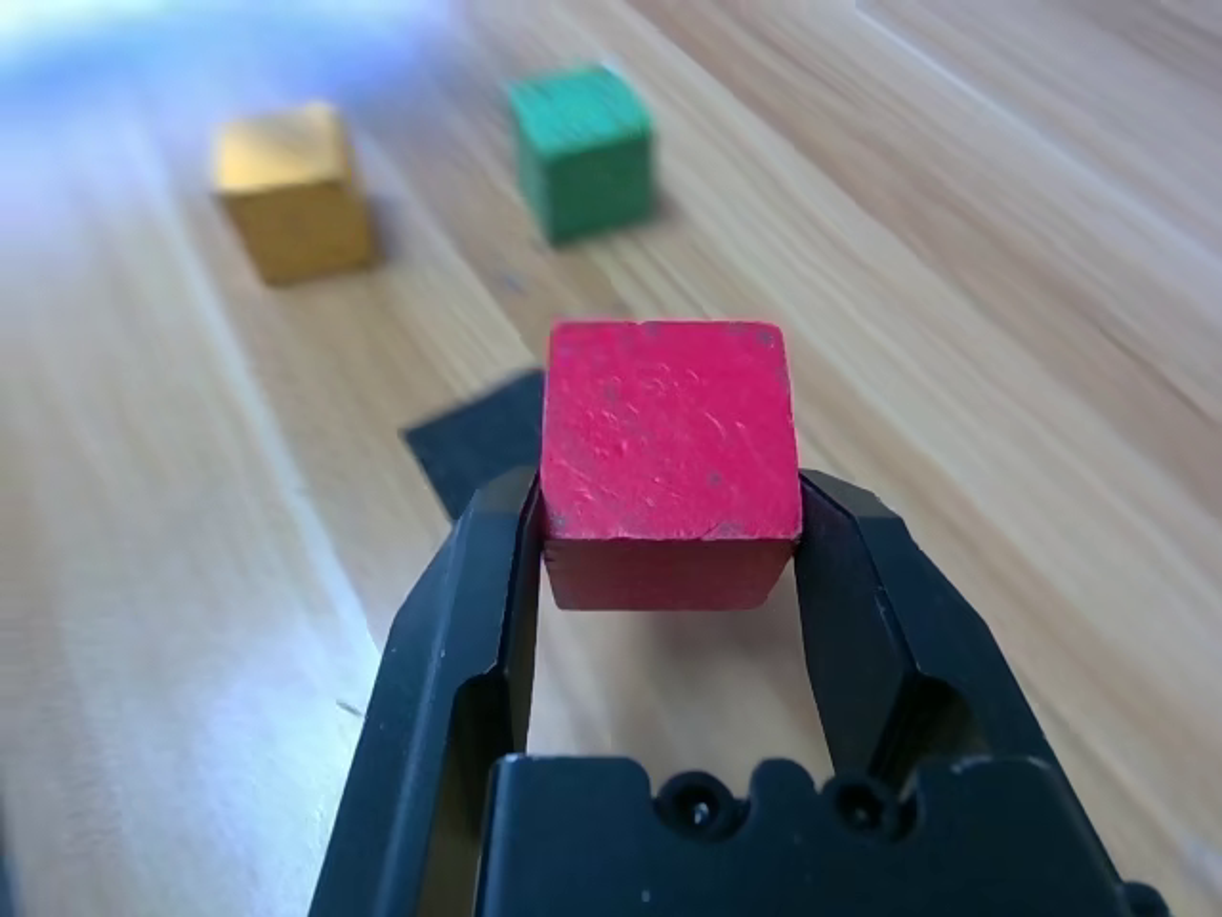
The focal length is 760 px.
To pick up the yellow block near (287, 172), how wide is it across?
1.5 inches
Would a 1 inch slot accommodate the red block near (669, 472) widthwise? True or false?
false
Please compute the straight-line distance between the green block near (583, 125) and the red block near (669, 472).
6.8 inches
